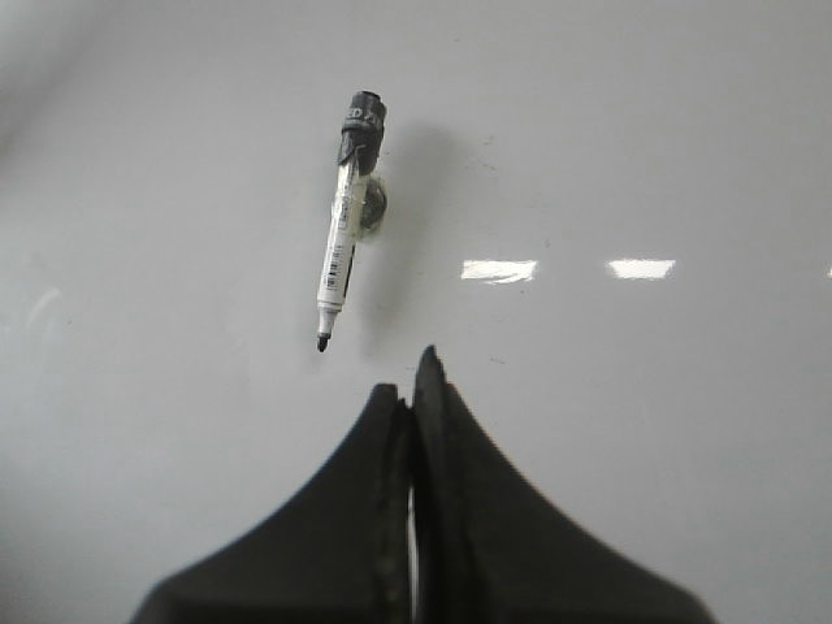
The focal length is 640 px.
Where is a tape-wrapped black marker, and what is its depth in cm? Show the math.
Location: (362, 130)
Endpoints: (356, 156), (372, 93)
Apparent size = √((372 − 356)² + (156 − 93)²) = 65 px
Physical size ≈ 3.3 cm
Depth = focal length × physical size ÷ apparent size = 640 × 3.3 ÷ 65 = 32.5 cm
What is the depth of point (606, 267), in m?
0.351
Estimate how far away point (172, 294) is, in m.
0.355
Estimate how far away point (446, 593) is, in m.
0.072
